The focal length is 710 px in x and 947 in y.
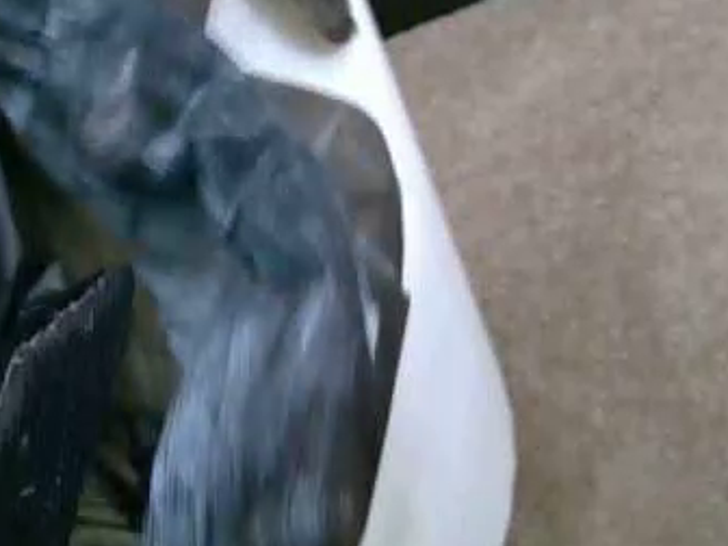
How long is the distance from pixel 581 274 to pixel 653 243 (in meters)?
0.039

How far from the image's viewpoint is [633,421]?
13.52 inches

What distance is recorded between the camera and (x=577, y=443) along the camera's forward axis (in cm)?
35.3

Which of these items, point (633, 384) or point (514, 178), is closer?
point (633, 384)

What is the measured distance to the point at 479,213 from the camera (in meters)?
0.459

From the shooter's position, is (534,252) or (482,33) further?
(482,33)

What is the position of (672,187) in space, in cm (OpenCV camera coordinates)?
(17.3, -3.6, 39.5)

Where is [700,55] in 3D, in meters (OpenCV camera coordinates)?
(0.206, -0.100, 0.429)

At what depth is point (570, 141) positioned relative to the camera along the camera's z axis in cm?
44.9

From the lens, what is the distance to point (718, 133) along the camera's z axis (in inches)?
15.60

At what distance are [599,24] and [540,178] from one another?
104 mm

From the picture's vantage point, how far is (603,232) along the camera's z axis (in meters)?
0.405

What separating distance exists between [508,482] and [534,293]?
104 mm

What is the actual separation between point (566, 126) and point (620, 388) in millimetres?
154

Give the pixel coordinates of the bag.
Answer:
(185, 297)

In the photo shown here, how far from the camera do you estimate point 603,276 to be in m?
0.391

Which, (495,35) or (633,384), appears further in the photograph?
(495,35)

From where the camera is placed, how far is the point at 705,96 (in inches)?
16.23
